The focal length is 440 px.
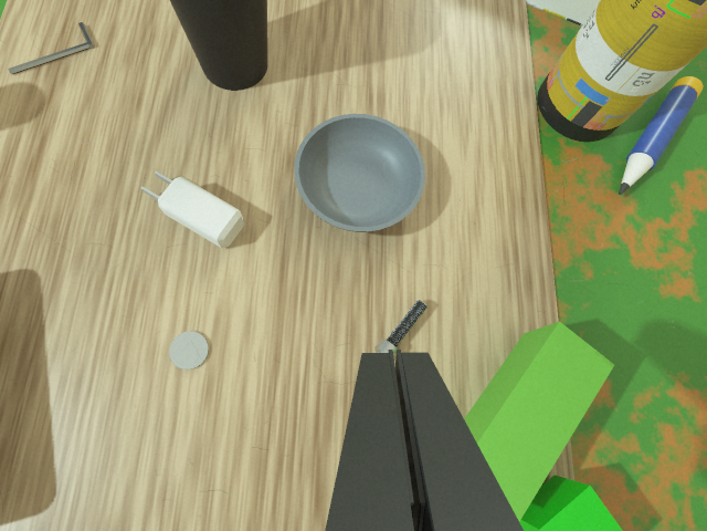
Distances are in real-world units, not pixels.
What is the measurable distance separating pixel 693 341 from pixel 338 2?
349mm

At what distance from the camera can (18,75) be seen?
0.994ft

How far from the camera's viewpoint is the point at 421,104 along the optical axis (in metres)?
0.32

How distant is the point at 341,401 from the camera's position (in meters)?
0.26

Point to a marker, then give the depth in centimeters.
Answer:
[661,129], 31.4 centimeters

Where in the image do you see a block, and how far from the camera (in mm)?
(535, 408), 223 mm

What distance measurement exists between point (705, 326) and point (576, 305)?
88mm

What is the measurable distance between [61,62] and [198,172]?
5.10 inches

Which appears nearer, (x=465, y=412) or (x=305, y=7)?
(x=465, y=412)

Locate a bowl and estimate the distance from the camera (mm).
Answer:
(359, 173), 298 mm

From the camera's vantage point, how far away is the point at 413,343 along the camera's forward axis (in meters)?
0.27

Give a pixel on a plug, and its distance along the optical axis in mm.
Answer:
(199,210), 263 mm

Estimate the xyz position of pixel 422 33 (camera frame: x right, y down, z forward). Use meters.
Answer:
(0.053, -0.179, 0.343)

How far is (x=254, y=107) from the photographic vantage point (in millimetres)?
311

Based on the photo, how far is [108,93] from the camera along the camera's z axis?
0.999 ft

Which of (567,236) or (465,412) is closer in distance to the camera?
(465,412)

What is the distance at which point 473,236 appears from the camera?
0.30 m

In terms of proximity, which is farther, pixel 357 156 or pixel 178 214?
pixel 357 156

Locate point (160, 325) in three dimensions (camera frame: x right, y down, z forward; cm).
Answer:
(-11.4, 3.6, 26.1)

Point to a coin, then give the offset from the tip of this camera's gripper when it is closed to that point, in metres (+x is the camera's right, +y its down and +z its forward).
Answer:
(189,350), offset (-0.104, 0.024, 0.154)

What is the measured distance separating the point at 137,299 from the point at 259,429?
10.6cm

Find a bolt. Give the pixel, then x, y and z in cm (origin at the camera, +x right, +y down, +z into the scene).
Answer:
[401,329], at (2.9, 3.8, 26.4)

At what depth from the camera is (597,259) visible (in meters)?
0.30
